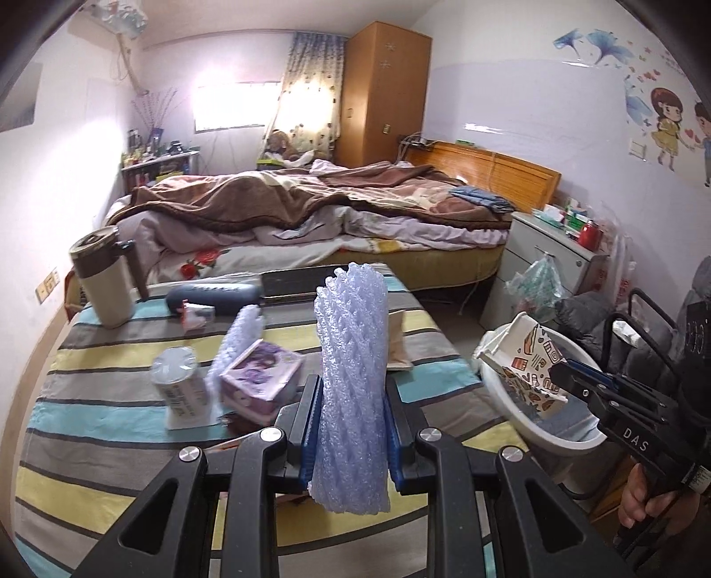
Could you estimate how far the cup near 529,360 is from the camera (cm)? 18.4 centimeters
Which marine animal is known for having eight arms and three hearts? The octopus
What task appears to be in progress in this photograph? Clearing items off a table
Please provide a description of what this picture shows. A black gripper holds a piece of bubble wrap above a striped table with various items on it, in a bedroom with an unmade bed, while a hand at the right holds another gripper near a white bin.
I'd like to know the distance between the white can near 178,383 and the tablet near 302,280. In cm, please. 26.7 centimeters
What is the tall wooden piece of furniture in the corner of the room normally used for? Storing clothes
